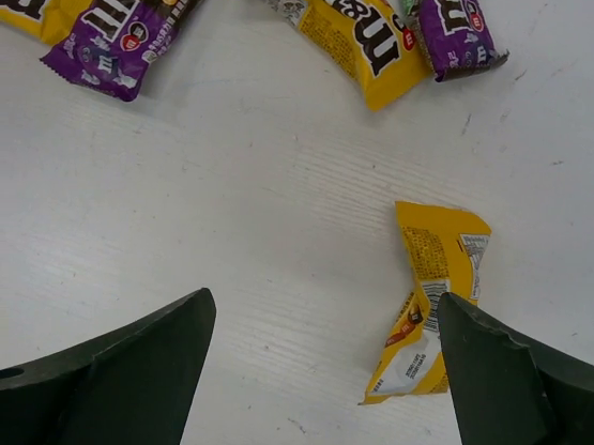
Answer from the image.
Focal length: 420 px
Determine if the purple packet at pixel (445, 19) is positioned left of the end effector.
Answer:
no
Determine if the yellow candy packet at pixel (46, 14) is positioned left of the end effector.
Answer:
yes
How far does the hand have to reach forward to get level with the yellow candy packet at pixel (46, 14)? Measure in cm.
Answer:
About 20.0 cm, forward only.
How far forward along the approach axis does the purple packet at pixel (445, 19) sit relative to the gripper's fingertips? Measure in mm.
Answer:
Roughly 170 mm ahead of the tips.
